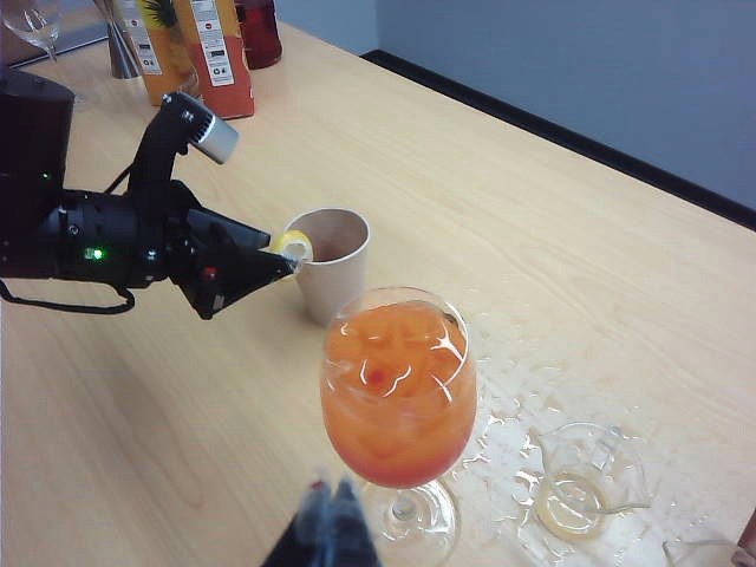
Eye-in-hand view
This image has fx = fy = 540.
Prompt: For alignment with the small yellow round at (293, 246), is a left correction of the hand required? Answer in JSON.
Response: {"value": true}

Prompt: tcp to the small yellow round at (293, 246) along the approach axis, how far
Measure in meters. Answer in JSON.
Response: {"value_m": 0.317}

